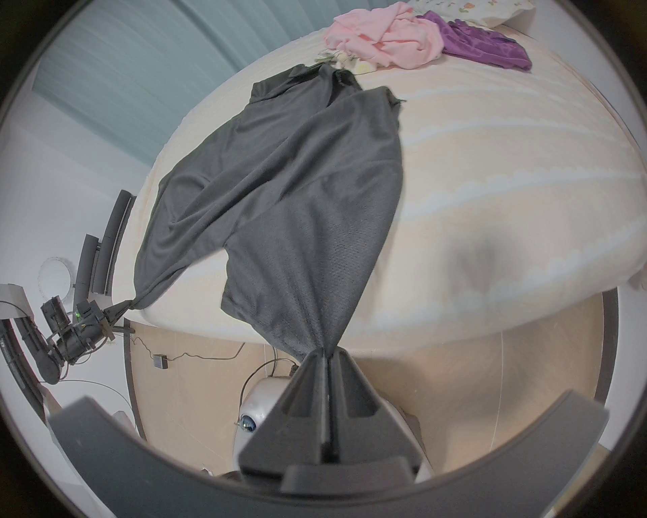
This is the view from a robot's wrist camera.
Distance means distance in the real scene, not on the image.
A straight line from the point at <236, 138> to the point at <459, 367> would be 76.4 centimeters long.
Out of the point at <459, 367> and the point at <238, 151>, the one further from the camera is the point at <459, 367>.
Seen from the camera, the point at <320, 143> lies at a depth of 15.6 centimeters.
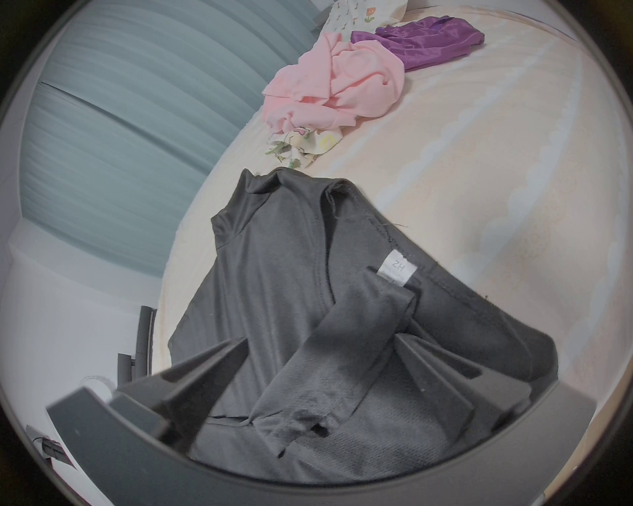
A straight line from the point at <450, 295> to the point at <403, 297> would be 2.7 centimeters long.
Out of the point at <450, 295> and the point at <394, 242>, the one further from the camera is the point at <394, 242>.
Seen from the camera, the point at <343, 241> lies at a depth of 13.4 centimeters.
